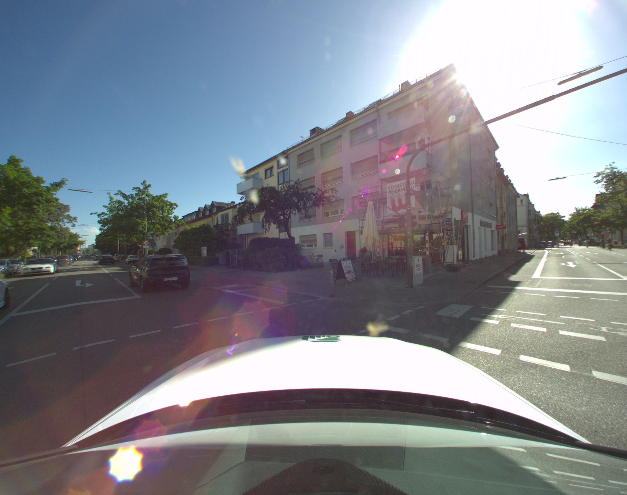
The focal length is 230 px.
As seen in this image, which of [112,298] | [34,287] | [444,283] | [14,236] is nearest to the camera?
[112,298]

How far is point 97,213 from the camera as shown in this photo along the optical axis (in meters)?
29.4

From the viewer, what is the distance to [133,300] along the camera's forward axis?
8.03 m

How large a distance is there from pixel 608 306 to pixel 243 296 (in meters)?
10.3

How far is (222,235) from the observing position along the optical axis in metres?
33.0

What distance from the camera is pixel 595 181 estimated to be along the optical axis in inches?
1470

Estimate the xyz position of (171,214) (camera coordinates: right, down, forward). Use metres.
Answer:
(-19.90, -4.24, 31.79)

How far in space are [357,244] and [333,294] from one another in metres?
11.7

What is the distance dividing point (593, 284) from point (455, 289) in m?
5.26

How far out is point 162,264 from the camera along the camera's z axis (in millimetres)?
9518

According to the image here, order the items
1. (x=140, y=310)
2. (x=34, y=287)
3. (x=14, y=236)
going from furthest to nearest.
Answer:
(x=14, y=236), (x=34, y=287), (x=140, y=310)

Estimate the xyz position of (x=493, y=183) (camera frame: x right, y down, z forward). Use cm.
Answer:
(1908, -668, 2548)

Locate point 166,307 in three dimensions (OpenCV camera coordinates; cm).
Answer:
(-442, 178, 684)

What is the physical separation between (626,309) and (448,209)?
9.84m

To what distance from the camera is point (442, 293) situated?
8.35m

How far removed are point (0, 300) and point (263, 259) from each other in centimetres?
1068

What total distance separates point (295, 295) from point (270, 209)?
7.01 m

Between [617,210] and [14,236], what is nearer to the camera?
[14,236]

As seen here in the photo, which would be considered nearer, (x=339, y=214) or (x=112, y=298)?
(x=112, y=298)

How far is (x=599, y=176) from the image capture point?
121ft

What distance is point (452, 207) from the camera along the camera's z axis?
567 inches

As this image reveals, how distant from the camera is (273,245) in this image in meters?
19.3

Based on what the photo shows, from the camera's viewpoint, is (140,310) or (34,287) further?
(34,287)
